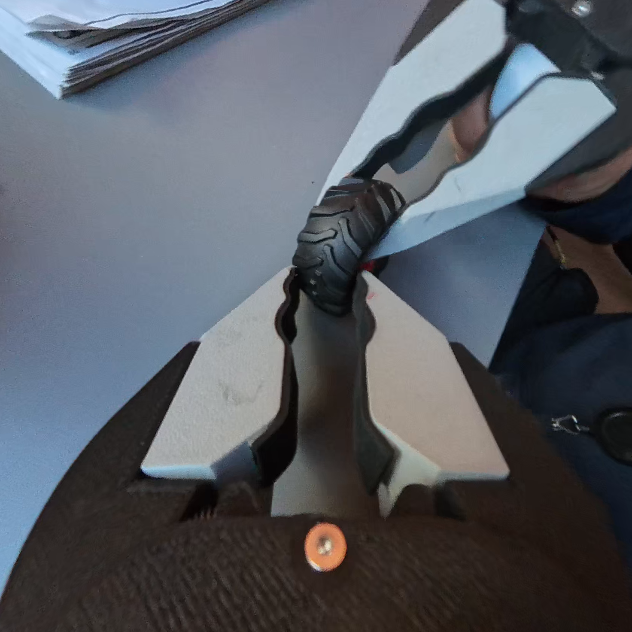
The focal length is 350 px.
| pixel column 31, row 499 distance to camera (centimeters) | 11 |
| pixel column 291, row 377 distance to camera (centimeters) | 9 |
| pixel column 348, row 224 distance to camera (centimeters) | 12 |
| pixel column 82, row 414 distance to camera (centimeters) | 12 |
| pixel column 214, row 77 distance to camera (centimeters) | 18 |
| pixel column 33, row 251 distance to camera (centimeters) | 13 |
